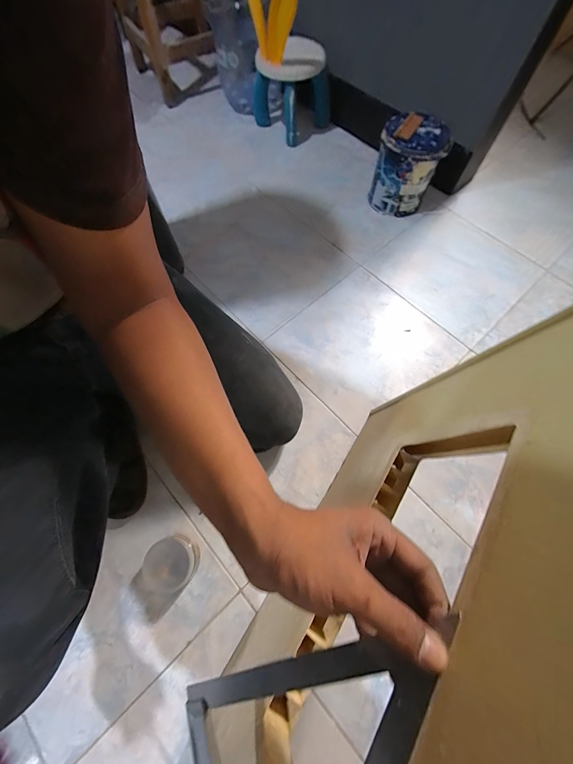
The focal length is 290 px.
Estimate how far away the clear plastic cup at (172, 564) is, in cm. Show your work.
Endpoints: (141, 565), (198, 565)
Physical size ~ 11.1 cm
Apparent size = 198 - 141 = 57 px
Distance = focal length * physical size / apparent size = 290 * 11.1 / 57 = 56.5 cm
